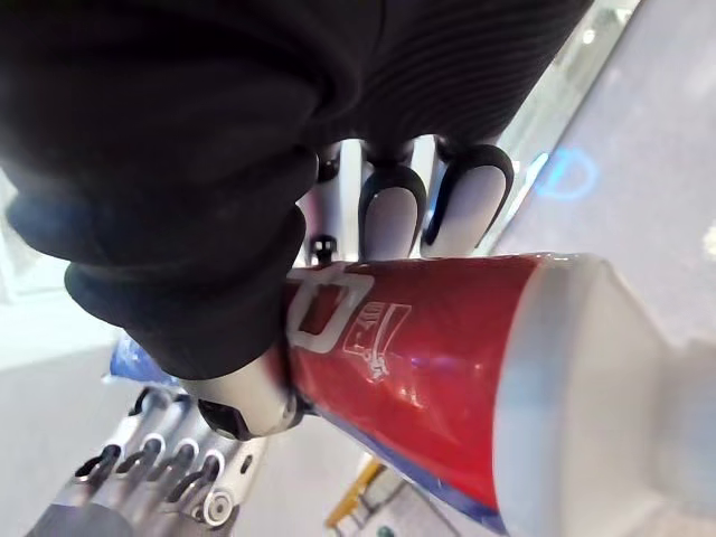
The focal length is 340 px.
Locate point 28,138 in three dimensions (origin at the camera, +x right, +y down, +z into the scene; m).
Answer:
(-0.041, -0.018, 0.043)

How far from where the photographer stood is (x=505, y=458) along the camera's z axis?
0.054 metres

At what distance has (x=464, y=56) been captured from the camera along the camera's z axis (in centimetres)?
6.3

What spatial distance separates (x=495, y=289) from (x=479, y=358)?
13 mm

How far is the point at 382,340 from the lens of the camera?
2.87 inches

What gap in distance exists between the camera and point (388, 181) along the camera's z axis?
0.106m

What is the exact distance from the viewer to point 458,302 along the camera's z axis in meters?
0.066

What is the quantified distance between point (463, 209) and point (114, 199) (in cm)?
9.2

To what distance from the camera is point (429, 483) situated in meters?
0.065

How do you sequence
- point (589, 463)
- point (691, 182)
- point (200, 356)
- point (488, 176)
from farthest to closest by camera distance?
point (691, 182), point (488, 176), point (200, 356), point (589, 463)

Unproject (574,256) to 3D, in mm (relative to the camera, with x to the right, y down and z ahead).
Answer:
(40, -5, 61)

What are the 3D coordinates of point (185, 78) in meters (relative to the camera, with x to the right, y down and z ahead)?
(-0.020, -0.025, 0.042)

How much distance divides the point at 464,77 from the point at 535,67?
0.054 feet

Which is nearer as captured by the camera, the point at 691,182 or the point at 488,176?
the point at 488,176

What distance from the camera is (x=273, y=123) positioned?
5.1 centimetres

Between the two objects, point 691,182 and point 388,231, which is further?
point 691,182

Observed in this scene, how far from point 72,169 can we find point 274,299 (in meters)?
0.042

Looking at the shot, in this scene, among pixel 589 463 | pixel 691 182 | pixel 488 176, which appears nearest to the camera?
pixel 589 463

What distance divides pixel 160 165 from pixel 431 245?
0.295 ft

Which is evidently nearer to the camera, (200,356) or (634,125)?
(200,356)

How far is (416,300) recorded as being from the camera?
0.072 m

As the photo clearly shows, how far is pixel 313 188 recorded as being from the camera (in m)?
0.111
